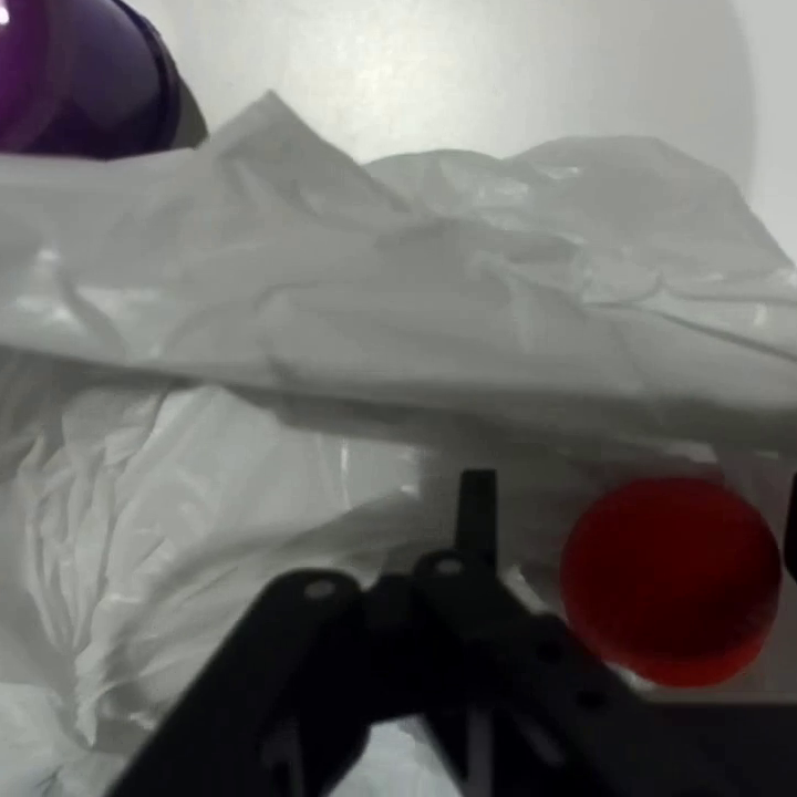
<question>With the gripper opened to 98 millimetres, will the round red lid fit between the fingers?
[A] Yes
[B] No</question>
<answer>A</answer>
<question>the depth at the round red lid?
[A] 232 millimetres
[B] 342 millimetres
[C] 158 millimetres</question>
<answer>C</answer>
